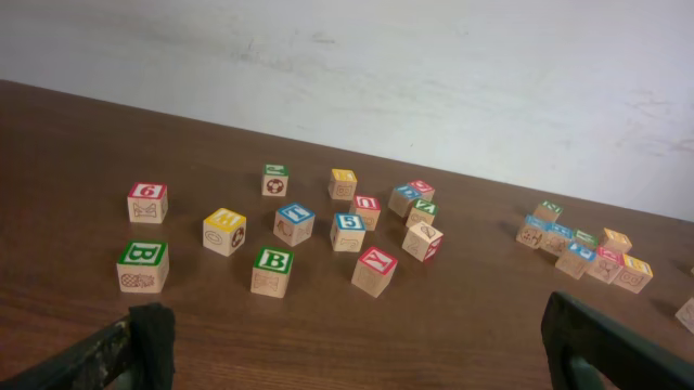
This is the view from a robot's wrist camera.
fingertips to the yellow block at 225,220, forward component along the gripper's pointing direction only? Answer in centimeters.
about 22.5 cm

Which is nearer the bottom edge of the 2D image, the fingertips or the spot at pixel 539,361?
the spot at pixel 539,361

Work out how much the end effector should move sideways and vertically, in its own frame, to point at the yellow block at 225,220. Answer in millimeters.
left 119 mm / down 99 mm

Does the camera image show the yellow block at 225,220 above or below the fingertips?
above

